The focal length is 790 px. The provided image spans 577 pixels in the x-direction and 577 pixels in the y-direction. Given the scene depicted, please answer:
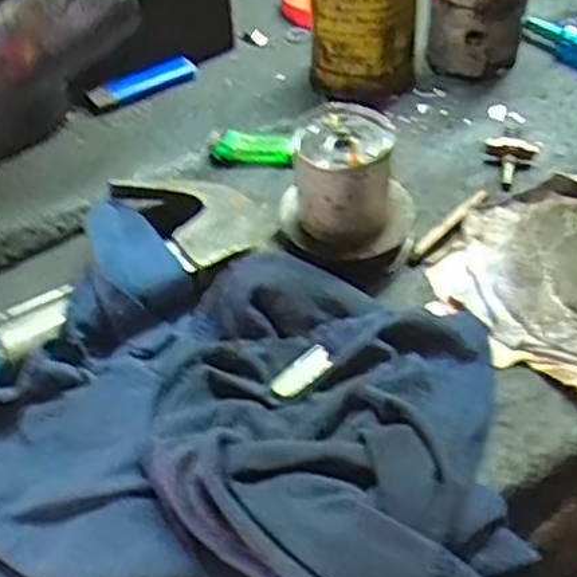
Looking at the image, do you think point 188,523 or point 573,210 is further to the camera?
point 573,210

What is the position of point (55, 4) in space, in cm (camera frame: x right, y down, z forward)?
(-6.1, -7.4, 20.3)

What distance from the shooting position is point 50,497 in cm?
34.3

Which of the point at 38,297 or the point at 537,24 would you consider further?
the point at 537,24

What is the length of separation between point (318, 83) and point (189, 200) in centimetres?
16.3

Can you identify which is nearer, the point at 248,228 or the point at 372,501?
the point at 372,501

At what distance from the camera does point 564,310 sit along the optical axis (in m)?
0.399

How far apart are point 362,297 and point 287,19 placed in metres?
0.327

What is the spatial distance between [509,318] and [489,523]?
0.379ft

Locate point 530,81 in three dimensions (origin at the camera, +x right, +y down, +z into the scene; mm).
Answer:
(173, -148, 562)

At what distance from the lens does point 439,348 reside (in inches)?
15.22

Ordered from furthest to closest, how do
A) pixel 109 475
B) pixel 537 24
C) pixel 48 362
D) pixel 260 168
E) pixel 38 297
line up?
pixel 537 24, pixel 260 168, pixel 38 297, pixel 48 362, pixel 109 475

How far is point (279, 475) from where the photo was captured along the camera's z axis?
0.327m

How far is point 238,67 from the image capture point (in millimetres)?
586

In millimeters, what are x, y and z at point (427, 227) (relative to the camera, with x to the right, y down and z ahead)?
(79, -35, 451)

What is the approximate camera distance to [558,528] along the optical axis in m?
0.362

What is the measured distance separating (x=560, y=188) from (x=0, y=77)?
1.143ft

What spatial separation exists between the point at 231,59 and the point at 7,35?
0.408 m

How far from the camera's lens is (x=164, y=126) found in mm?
544

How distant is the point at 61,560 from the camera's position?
0.324 meters

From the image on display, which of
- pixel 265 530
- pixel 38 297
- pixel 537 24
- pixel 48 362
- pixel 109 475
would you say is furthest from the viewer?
pixel 537 24

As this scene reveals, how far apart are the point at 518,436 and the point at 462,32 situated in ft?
0.997

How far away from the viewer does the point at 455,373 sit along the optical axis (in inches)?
15.23
